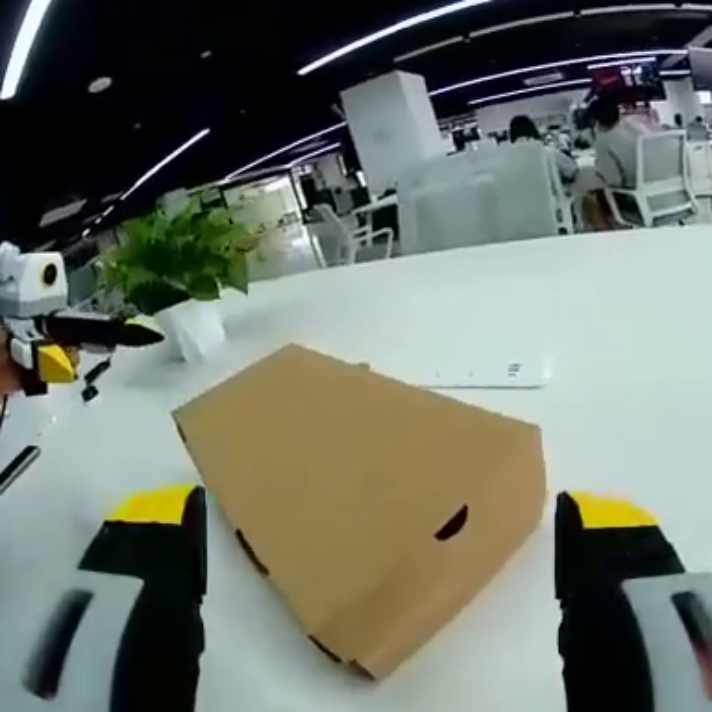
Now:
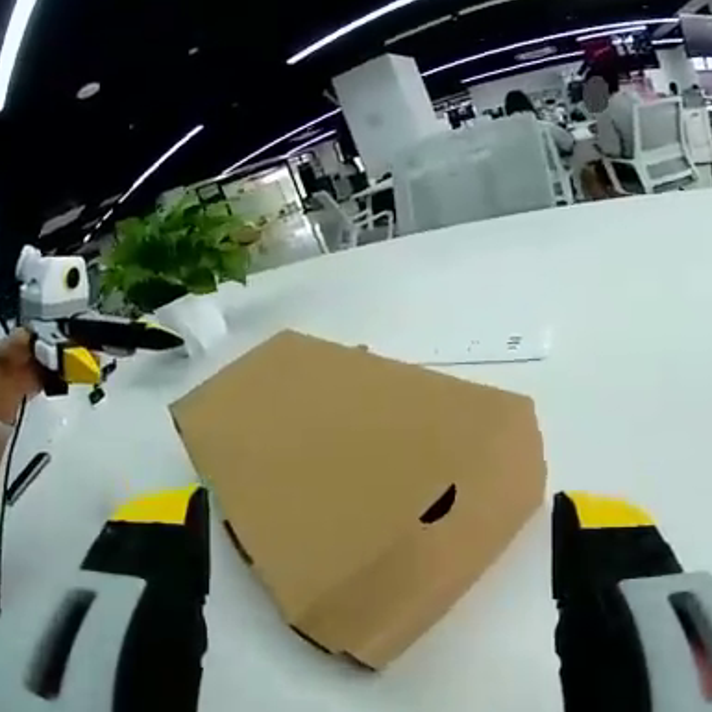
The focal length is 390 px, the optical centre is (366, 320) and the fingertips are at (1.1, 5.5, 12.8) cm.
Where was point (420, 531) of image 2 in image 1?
[433, 547]
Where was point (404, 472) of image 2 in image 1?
[414, 493]
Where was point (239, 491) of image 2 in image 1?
[248, 500]
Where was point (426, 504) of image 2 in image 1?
[440, 522]
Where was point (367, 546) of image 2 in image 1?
[383, 560]
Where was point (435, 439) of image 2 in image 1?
[444, 462]
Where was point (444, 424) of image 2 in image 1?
[456, 447]
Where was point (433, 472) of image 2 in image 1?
[444, 493]
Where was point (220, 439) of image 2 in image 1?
[226, 449]
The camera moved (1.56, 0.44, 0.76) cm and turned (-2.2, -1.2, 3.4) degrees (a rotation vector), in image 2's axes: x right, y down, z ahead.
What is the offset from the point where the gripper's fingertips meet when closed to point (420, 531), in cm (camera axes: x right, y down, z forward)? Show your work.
In image 1: (433, 547)
Lens distortion: too large to triangulate
Estimated depth ≈ 14.6 cm
Right of the camera ≈ 2.3 cm
Down from the camera ≈ 8.9 cm
From the fingertips = (right, down, depth) - fingertips = (2.3, 8.9, 14.6) - (1.1, 5.5, 12.8) = (1.2, 3.4, 1.8) cm
Between the fingers? no
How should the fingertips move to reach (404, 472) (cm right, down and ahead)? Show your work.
In image 1: (414, 493)
Lens distortion: too large to triangulate
Estimated depth ≈ 17.4 cm
Right of the camera ≈ 1.8 cm
Down from the camera ≈ 7.2 cm
From the fingertips = (right, down, depth) - fingertips = (1.8, 7.2, 17.4) - (1.1, 5.5, 12.8) = (0.7, 1.7, 4.6) cm
Between the fingers? no
